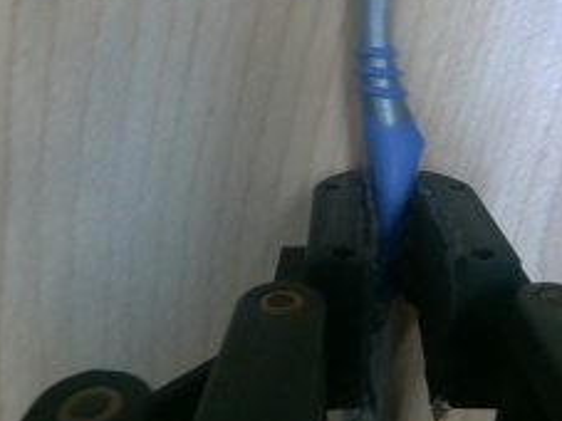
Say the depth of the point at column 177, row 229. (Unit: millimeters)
It's about 114 mm away.

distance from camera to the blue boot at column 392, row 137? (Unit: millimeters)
Depth: 86 mm.

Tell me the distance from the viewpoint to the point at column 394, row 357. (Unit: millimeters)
Looks like 99 mm.

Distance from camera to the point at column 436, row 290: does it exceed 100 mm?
No

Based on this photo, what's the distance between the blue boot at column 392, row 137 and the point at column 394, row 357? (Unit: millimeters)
I'd say 41 mm.

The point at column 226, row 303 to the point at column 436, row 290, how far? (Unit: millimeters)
Estimated: 51 mm.

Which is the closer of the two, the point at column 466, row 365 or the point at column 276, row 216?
The nearer one is the point at column 466, row 365.

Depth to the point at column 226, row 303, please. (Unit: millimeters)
Roughly 115 mm from the viewpoint.

